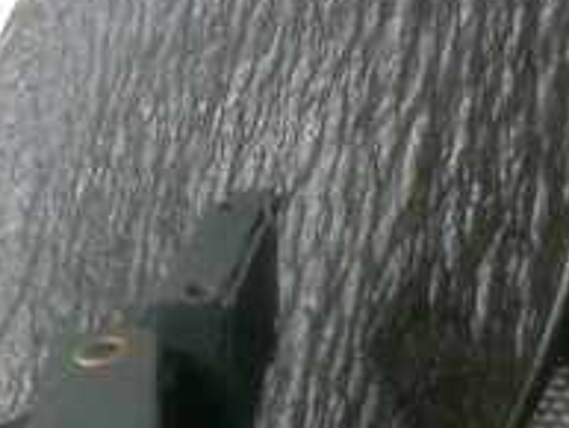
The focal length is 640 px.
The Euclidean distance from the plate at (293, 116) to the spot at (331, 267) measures 4 cm.
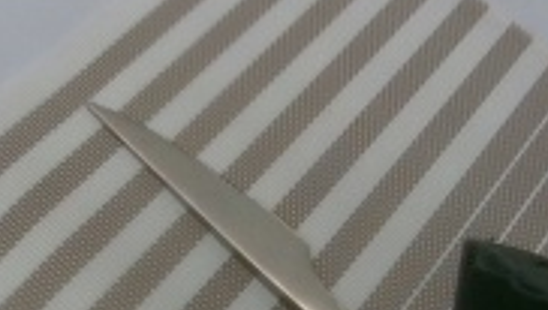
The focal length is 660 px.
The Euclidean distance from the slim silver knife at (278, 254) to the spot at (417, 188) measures 6 cm.
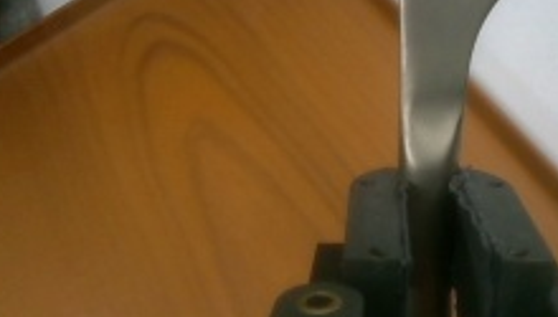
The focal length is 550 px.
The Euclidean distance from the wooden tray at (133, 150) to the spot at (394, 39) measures 14 cm.
